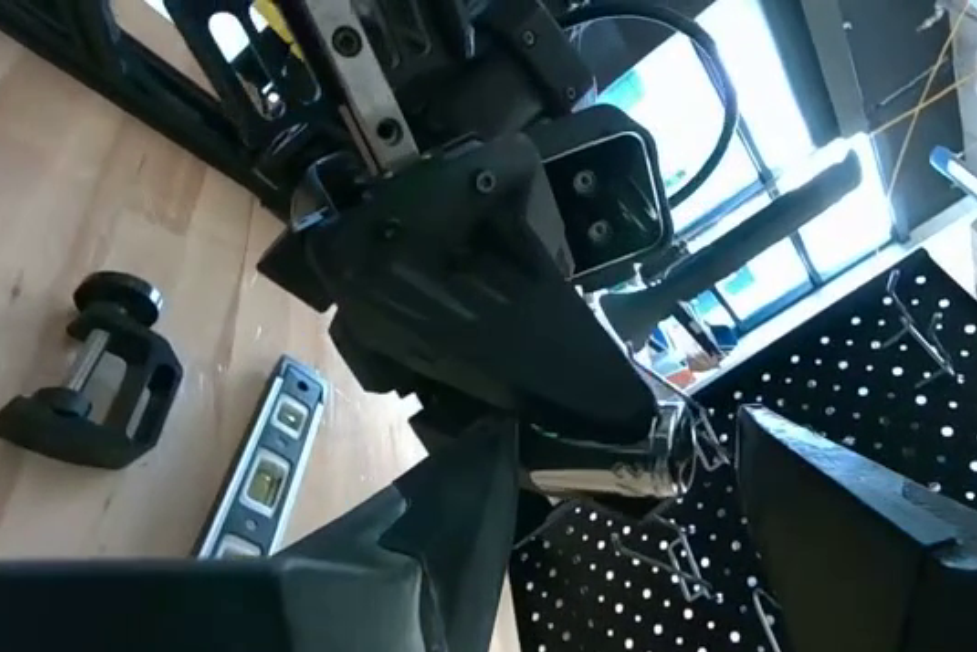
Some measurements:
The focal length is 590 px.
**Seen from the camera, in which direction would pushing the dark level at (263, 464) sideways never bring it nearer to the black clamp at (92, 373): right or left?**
right

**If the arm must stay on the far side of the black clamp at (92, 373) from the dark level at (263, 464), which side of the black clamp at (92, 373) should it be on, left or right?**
left

